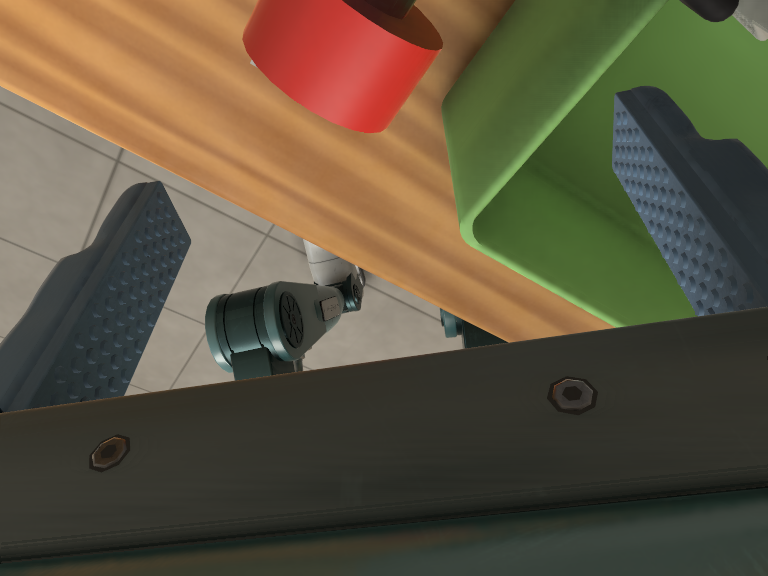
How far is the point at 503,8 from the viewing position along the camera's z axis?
9.63 inches

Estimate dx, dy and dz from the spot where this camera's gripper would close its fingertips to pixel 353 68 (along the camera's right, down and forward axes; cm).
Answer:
(-0.7, -2.3, -0.8)

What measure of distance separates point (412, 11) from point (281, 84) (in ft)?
0.149

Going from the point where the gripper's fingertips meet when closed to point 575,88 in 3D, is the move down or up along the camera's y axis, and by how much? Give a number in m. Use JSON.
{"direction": "up", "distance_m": 0.026}

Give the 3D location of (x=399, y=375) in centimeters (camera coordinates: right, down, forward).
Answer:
(0.2, 1.0, 6.6)

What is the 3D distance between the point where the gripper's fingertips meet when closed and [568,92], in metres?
0.060

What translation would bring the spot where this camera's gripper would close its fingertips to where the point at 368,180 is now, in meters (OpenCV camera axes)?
(-0.008, -0.025, 0.147)

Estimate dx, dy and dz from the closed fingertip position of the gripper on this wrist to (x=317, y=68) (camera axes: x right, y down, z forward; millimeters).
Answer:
(-16, -23, -8)

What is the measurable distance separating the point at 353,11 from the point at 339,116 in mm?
25

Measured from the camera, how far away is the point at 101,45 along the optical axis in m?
0.256

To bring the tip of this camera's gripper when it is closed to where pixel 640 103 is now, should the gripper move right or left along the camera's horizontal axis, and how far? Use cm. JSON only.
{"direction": "right", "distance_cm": 5.5}

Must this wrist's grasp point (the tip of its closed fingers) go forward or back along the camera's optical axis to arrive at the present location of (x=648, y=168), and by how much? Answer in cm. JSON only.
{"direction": "back", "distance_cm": 3.1}

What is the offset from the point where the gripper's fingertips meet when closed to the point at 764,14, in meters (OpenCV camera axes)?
(0.097, -0.041, 0.003)

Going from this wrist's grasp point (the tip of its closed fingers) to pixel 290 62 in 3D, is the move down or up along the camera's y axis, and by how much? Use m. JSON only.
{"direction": "up", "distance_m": 0.025}

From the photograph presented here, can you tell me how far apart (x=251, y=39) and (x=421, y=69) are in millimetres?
43

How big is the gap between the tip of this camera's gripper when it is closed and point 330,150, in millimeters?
143

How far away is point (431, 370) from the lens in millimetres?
66

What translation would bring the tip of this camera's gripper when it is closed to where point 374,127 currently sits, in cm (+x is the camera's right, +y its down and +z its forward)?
(-0.2, -1.4, 0.9)

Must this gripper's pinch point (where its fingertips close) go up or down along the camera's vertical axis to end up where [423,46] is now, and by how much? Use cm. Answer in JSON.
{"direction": "up", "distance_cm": 3.0}

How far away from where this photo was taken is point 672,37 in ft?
0.812
